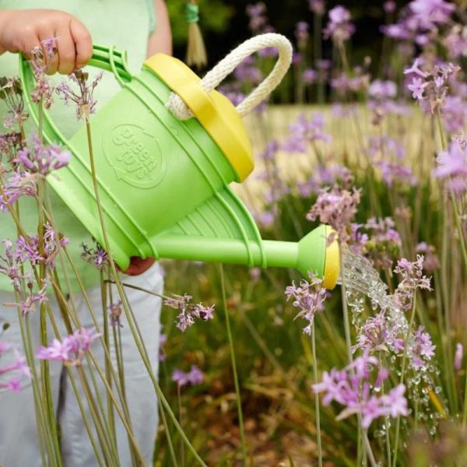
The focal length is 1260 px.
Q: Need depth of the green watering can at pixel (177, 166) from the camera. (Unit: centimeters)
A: approx. 84.8 cm
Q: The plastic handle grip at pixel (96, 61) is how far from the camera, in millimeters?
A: approx. 860 mm
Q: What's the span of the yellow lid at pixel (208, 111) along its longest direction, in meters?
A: approx. 0.098 m
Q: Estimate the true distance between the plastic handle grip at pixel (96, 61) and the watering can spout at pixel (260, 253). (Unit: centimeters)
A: approx. 17.4 cm
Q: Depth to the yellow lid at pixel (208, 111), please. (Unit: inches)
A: approx. 32.6 in
